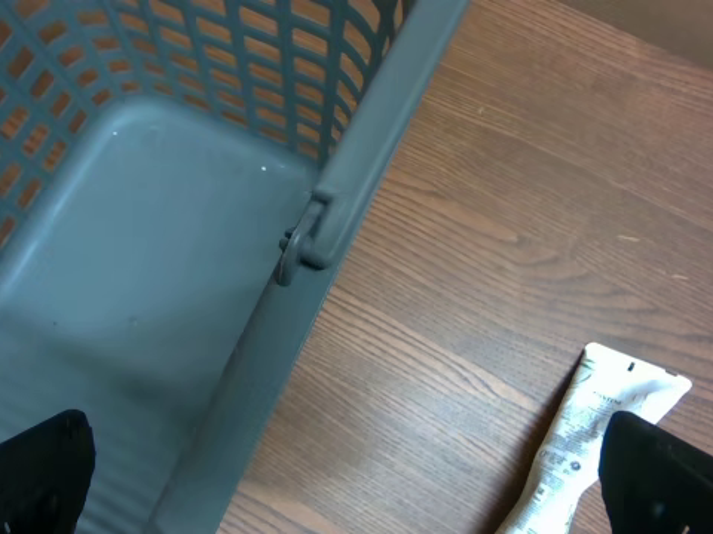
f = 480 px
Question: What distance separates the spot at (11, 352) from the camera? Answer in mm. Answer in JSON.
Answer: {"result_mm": 365}

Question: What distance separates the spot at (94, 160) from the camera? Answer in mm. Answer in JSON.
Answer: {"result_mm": 407}

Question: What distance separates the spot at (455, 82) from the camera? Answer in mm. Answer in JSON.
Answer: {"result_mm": 476}

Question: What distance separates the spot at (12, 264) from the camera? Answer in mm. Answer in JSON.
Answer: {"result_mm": 376}

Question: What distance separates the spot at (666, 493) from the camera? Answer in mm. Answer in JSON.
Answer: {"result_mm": 75}

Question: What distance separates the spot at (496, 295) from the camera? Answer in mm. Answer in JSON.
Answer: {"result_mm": 420}

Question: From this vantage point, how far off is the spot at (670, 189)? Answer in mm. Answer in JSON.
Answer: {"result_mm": 454}

